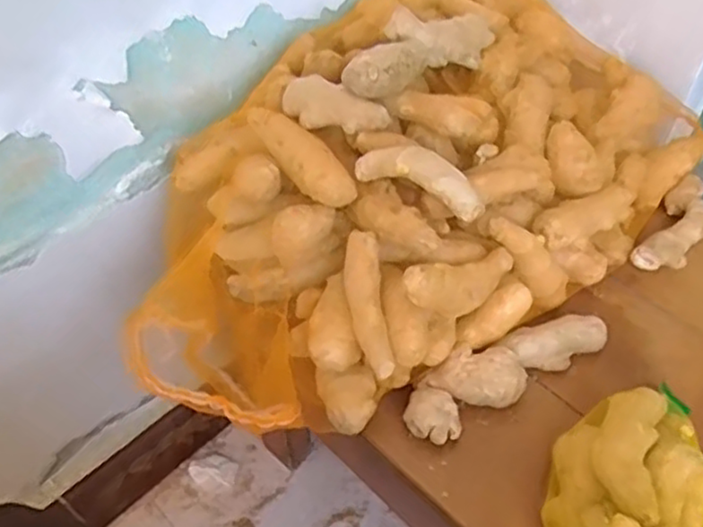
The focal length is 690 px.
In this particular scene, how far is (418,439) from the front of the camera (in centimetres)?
46.1

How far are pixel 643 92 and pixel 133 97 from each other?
416 millimetres

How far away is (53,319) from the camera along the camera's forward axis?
24.09 inches

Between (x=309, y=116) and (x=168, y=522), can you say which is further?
(x=168, y=522)

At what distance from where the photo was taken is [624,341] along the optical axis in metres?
0.506

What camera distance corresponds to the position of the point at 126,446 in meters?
0.775

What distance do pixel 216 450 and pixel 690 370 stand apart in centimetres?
60.8

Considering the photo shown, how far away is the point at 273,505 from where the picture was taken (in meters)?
0.848

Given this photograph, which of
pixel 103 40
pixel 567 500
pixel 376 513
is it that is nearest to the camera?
pixel 567 500

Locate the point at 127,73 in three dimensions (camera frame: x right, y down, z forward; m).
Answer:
(-0.166, -0.142, 0.521)

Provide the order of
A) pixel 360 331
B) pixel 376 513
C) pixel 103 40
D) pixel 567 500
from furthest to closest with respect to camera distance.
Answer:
pixel 376 513 → pixel 103 40 → pixel 360 331 → pixel 567 500

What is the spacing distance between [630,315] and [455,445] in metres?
0.175

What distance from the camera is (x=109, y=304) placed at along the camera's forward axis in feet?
2.130

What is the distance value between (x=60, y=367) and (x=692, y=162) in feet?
1.935

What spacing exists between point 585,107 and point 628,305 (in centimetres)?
19.2

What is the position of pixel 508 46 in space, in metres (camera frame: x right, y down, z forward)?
(0.128, -0.177, 0.563)

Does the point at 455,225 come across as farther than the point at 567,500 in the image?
Yes

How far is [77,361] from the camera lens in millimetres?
658

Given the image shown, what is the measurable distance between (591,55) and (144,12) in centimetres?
38.3

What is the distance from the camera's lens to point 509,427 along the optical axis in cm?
47.0

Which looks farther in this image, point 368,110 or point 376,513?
point 376,513

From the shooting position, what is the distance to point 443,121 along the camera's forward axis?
0.488m

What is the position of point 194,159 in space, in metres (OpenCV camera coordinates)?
(-0.122, -0.080, 0.543)
